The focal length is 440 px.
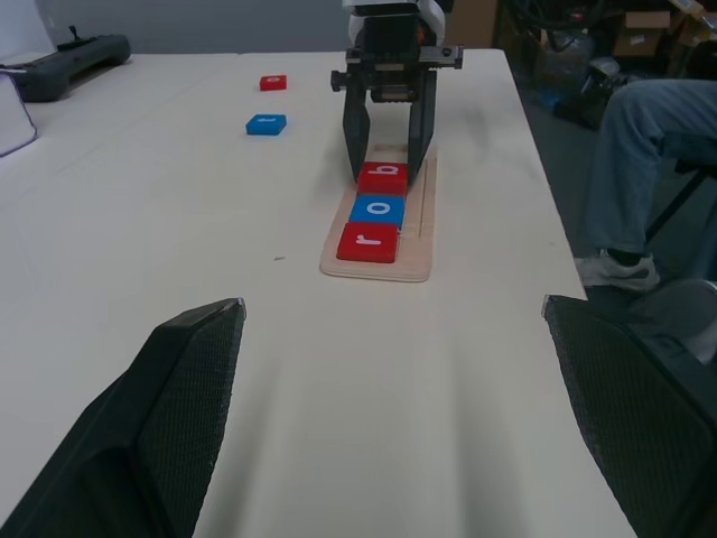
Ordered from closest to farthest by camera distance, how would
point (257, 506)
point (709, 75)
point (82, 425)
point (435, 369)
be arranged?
1. point (82, 425)
2. point (257, 506)
3. point (435, 369)
4. point (709, 75)

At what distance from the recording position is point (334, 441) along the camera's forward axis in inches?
6.65

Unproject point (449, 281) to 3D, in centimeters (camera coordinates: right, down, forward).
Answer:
(5.0, 0.5, 24.2)

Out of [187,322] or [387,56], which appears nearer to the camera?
[187,322]

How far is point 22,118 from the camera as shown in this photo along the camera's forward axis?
0.42m

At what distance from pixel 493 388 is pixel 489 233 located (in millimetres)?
120

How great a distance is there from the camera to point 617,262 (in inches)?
44.49

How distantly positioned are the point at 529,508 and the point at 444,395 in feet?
0.17

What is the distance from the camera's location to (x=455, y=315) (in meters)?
0.22

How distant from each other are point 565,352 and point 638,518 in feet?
0.11

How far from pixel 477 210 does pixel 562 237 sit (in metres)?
0.06

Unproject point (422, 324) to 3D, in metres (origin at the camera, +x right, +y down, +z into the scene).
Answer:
(0.032, 0.026, 0.216)

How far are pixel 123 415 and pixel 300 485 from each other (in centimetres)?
11.1

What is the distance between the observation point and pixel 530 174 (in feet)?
1.09

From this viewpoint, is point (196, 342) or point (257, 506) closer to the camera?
point (196, 342)

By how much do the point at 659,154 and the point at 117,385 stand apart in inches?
46.50

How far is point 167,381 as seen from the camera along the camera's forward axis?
0.07m

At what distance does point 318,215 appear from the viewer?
30.1 centimetres

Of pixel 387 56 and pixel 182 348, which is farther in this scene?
pixel 387 56

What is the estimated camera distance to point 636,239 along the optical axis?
104.5 cm

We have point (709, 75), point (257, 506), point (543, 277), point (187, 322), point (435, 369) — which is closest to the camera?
point (187, 322)

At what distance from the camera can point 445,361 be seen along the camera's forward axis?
0.646 feet

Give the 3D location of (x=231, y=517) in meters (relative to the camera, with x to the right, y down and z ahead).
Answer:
(-0.043, 0.083, 0.148)
